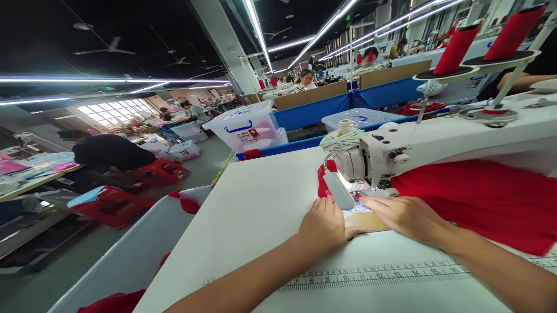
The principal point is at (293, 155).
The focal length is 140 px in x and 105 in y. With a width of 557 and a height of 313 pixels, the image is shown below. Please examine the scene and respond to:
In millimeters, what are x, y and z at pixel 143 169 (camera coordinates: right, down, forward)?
(-2310, 289, 2131)

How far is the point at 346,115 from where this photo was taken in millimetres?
1217

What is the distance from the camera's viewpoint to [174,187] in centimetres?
198.4

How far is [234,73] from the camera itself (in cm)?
418.2

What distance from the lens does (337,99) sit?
1.54 m

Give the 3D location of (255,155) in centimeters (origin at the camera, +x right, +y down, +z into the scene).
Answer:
(-21.3, 0.4, 76.7)

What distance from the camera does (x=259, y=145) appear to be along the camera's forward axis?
2.985 ft

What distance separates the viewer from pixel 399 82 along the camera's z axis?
1497 millimetres

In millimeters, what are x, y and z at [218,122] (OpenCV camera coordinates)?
(-414, -238, 761)

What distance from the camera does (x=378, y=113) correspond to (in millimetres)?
1094

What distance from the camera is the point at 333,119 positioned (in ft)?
4.00

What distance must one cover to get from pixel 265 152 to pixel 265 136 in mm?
182

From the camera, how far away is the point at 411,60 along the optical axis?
180.7 centimetres
